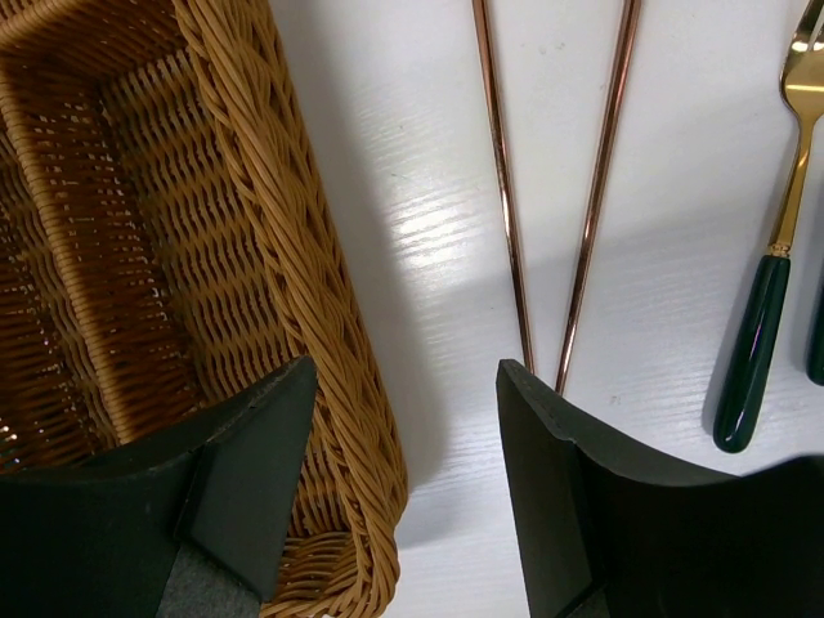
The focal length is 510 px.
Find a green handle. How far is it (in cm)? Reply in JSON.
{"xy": [744, 383], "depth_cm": 20.4}
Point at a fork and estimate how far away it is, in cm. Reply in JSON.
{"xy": [802, 76], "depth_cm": 18.6}
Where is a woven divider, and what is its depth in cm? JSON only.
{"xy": [173, 267], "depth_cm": 25.4}
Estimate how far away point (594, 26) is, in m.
0.200
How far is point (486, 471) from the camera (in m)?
0.247
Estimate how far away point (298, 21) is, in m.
0.225
